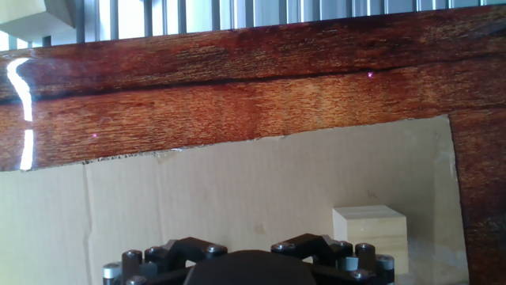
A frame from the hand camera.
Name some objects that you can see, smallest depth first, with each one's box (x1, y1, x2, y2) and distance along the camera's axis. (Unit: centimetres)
1. wooden block: [333, 205, 409, 275], 35.0 cm
2. wooden block: [0, 0, 75, 41], 38.0 cm
3. brown cardboard sheet: [0, 116, 468, 285], 40.4 cm

